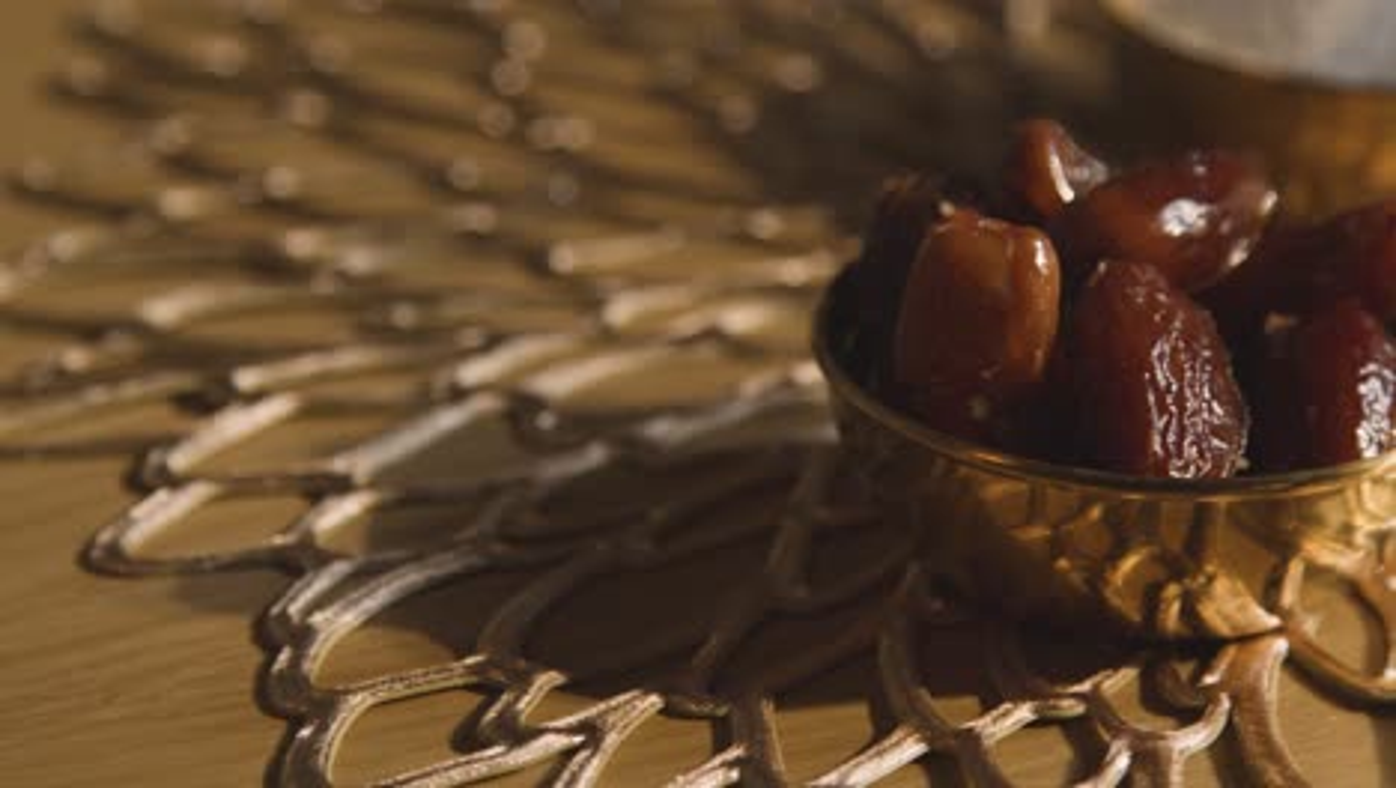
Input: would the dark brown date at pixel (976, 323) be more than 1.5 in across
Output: Nope.
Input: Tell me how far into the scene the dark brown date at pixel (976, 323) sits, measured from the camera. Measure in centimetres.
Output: Around 43.4 cm.
